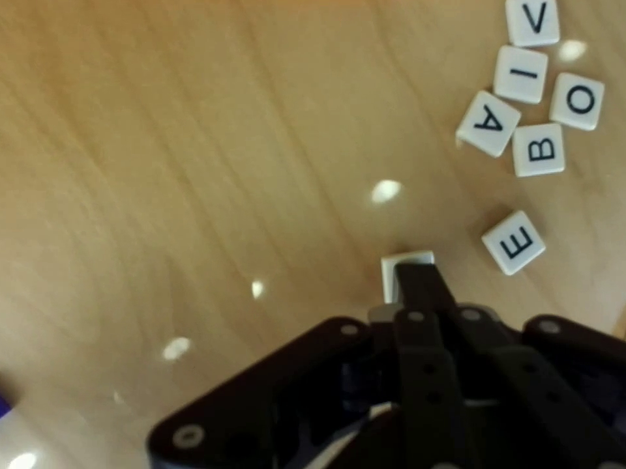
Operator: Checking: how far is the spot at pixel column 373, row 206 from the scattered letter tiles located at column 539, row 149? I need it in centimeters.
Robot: 6.7 centimeters
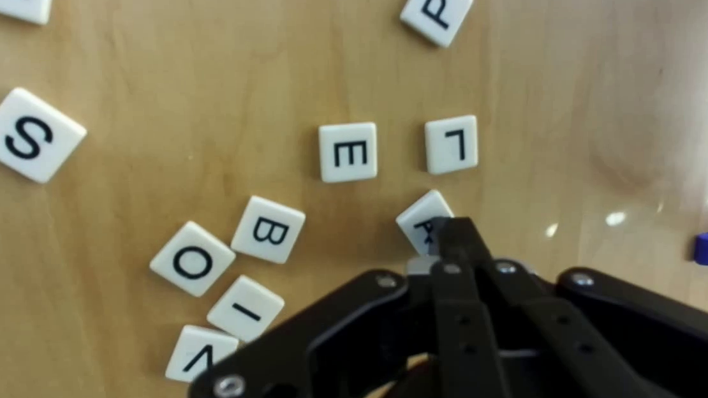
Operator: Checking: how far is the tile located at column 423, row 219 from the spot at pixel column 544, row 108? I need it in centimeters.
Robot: 6.3 centimeters
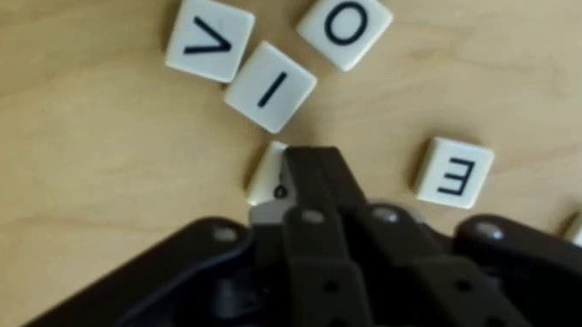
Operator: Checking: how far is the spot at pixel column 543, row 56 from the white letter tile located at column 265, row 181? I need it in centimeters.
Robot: 8.4 centimeters
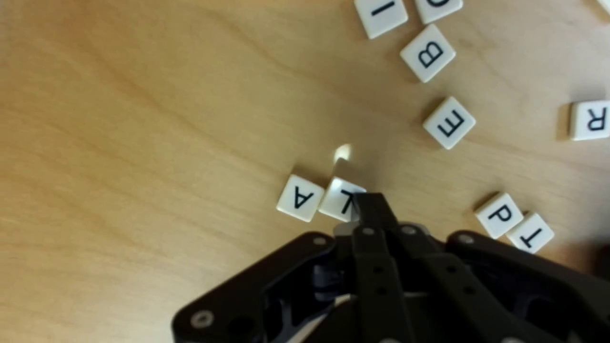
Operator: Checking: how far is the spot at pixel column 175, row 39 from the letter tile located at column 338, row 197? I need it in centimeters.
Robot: 10.3 centimeters
